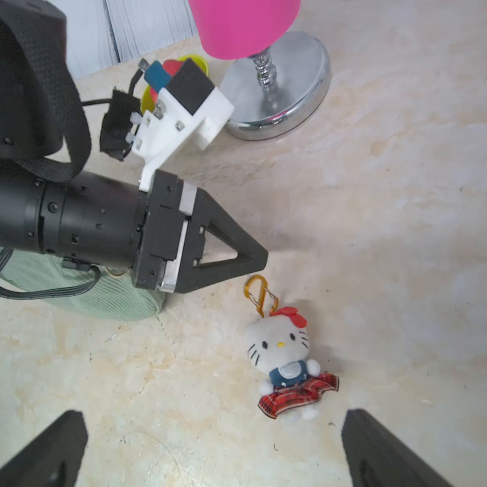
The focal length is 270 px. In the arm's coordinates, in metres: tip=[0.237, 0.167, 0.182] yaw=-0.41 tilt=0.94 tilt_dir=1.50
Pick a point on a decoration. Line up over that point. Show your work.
Decoration: pixel (285, 358)
Where the gripper would land: (290, 396)
Offset right in the picture ~ 0.000 m
Offset up in the picture ~ 0.025 m
Picture right, in the arm's axes = (cos(yaw), sin(yaw)) = (cos(-0.41), sin(-0.41)) = (0.917, -0.399)
Picture up, in the arm's axes = (-sin(yaw), cos(yaw)) = (0.399, 0.917)
Move = offset right * picture right + offset up * picture up = 0.000 * (0.917, -0.399) + 0.025 * (0.399, 0.917) = (0.010, 0.023) m
New position = tip + move = (0.237, 0.167) + (0.010, 0.023) = (0.247, 0.190) m
Length of the move = sqrt(0.010**2 + 0.023**2) = 0.025 m
Lined up before moving (within 0.02 m)? 0.025 >= 0.02, so no
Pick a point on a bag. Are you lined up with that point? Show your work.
Bag: pixel (112, 303)
Where the gripper would land: (290, 396)
Offset right in the picture ~ -0.176 m
Offset up in the picture ~ 0.081 m
Picture right, in the arm's axes = (cos(yaw), sin(yaw)) = (cos(-0.41), sin(-0.41)) = (0.917, -0.399)
Picture up, in the arm's axes = (-sin(yaw), cos(yaw)) = (0.399, 0.917)
Move = offset right * picture right + offset up * picture up = -0.176 * (0.917, -0.399) + 0.081 * (0.399, 0.917) = (-0.129, 0.145) m
New position = tip + move = (0.237, 0.167) + (-0.129, 0.145) = (0.108, 0.312) m
Length of the move = sqrt((-0.129)**2 + 0.145**2) = 0.194 m
Lined up (within 0.02 m)? 0.194 >= 0.02, so no
